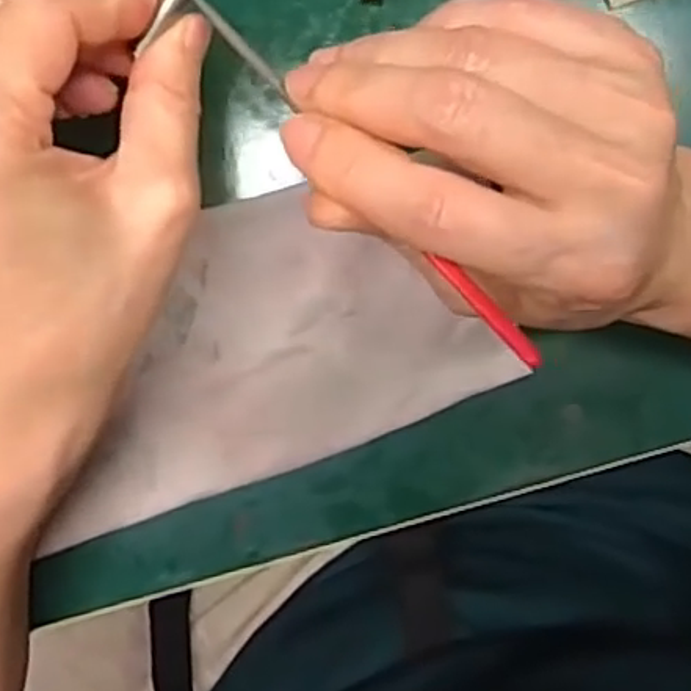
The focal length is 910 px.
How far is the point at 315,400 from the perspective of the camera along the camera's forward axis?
29.0 centimetres

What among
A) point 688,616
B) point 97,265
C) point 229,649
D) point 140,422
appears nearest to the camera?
point 97,265

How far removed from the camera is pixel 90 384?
0.225m

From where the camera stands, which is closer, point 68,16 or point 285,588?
point 68,16

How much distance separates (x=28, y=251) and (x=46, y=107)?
31 mm

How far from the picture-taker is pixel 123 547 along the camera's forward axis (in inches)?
11.83

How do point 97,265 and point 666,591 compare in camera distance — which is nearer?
point 97,265

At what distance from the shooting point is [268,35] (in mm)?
281

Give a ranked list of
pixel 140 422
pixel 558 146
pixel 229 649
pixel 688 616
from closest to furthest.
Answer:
pixel 558 146 → pixel 140 422 → pixel 688 616 → pixel 229 649

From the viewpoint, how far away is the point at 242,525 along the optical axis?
0.978ft

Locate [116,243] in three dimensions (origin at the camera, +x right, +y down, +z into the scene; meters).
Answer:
(-0.053, -0.024, 0.211)

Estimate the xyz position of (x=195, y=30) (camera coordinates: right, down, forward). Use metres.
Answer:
(-0.038, -0.081, 0.228)

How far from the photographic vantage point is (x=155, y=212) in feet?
0.707

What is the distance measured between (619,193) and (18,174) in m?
0.126

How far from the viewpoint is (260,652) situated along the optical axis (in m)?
0.474

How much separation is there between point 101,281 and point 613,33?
0.130 metres

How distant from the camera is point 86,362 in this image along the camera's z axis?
0.221 m

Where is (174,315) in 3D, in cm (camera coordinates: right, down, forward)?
(-5.3, -1.0, 28.7)

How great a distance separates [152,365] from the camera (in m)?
0.288

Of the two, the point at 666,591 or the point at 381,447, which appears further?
the point at 666,591

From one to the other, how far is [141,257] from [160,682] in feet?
0.988

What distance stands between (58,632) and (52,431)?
33.2 cm

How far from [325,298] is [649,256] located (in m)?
0.118
